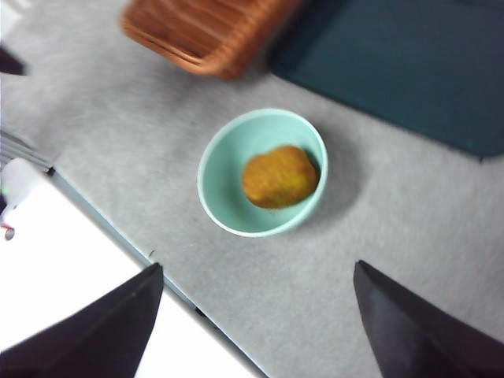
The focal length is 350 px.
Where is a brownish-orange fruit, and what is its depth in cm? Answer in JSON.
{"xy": [279, 177], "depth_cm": 30.7}
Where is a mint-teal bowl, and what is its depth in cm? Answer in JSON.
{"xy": [260, 130], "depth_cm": 34.4}
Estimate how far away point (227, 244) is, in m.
0.362
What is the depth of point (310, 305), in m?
0.313
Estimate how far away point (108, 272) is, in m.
0.401
